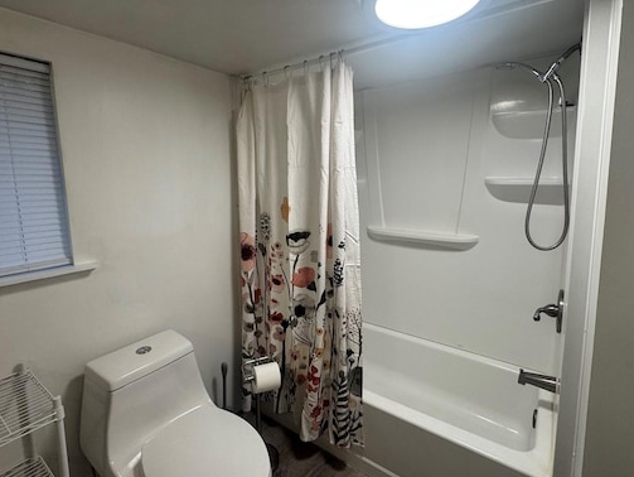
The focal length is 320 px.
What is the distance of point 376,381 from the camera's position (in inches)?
93.7

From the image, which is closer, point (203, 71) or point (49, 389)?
point (49, 389)

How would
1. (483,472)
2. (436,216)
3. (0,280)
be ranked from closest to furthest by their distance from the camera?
1. (0,280)
2. (483,472)
3. (436,216)

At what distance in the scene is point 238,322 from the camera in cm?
213

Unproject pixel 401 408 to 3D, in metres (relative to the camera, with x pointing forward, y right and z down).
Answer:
(1.67, 0.43, 0.84)

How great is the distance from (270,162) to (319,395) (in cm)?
129

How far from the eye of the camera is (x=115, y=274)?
1.49 meters

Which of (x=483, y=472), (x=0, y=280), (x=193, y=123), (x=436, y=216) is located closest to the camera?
(x=0, y=280)

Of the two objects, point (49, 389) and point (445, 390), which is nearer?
point (49, 389)

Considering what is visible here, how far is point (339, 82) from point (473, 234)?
1.21m

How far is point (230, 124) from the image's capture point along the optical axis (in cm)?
187

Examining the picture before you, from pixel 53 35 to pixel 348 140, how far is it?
127cm

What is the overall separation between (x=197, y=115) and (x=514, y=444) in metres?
2.52

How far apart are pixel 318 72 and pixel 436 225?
1197 mm

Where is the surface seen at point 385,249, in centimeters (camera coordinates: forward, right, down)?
(229, 49, 6)

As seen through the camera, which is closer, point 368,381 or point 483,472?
point 483,472

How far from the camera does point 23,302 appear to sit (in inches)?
48.9

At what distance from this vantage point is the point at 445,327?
215 cm

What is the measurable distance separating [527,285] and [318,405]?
134 cm

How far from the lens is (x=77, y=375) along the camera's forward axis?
143cm

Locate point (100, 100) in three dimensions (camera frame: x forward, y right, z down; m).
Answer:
(1.33, -0.95, -0.61)

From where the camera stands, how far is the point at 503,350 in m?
1.97

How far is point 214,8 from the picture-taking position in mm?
1079
